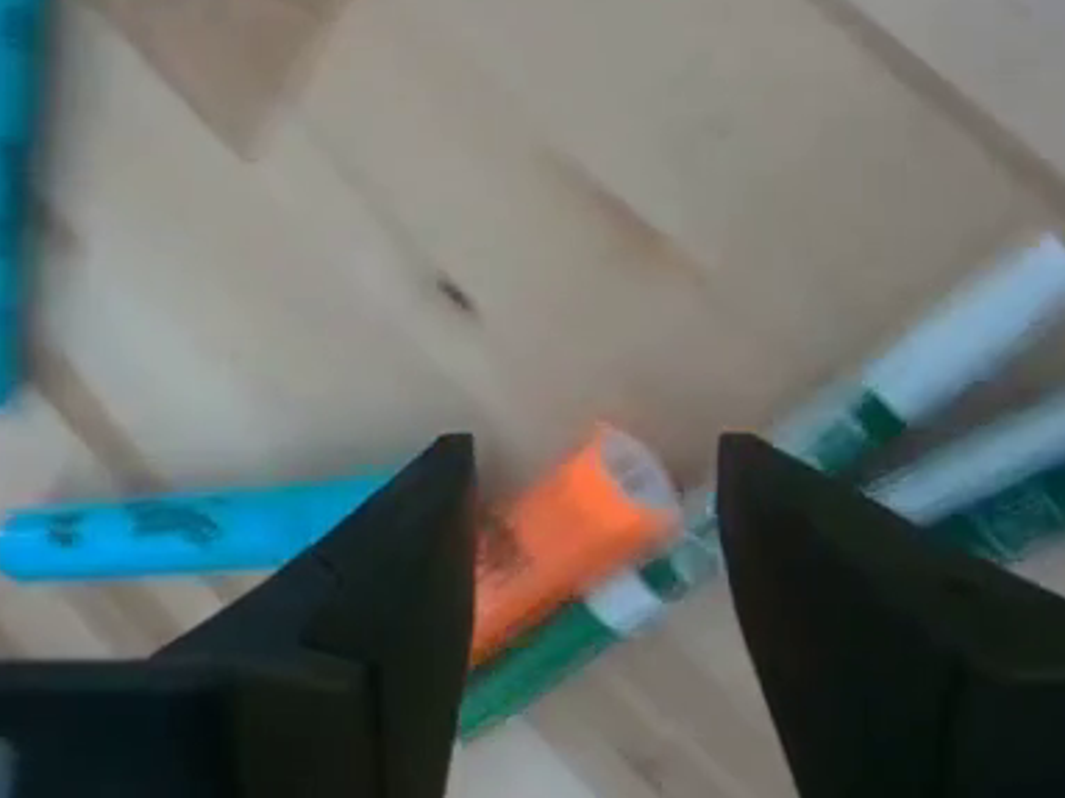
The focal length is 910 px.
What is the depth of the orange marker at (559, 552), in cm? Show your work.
True span ≈ 1.8 cm
Endpoints: (521, 499), (584, 587)
Apparent span = √((584 - 521)² + (587 - 499)²) = 108 px
Distance from the camera = focal length × true span / apparent span = 910 × 1.8 / 108 = 15.2 cm
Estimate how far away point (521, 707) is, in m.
0.167
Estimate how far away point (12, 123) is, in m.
0.189
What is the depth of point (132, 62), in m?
0.184
